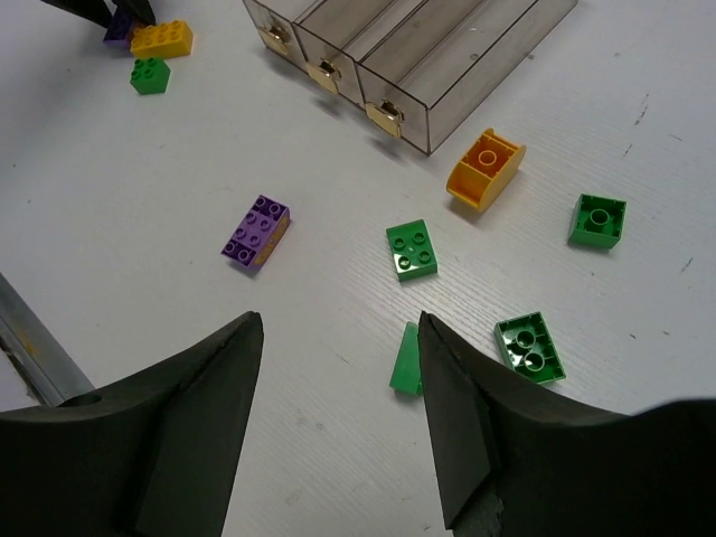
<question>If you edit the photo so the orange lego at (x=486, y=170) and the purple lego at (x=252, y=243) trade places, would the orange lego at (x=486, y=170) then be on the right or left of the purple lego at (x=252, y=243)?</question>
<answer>left</answer>
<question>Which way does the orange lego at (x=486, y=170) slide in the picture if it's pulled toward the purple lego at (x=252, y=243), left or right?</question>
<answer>left</answer>
